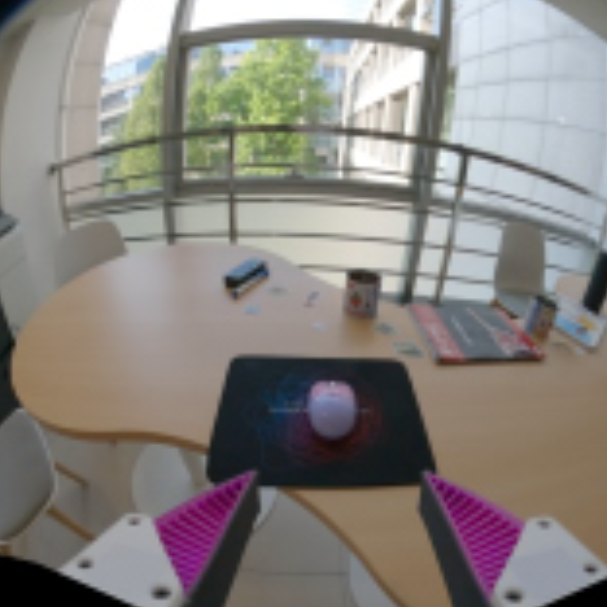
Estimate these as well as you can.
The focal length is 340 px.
measured depth of the spot at pixel (375,321) - 69.8 centimeters.
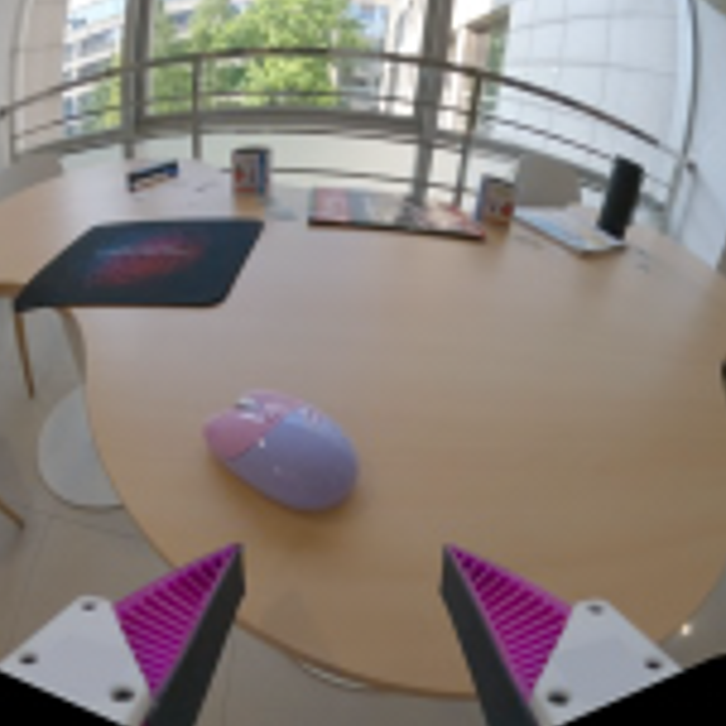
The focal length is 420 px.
measured depth of the spot at pixel (521,468) - 27.5 centimeters.
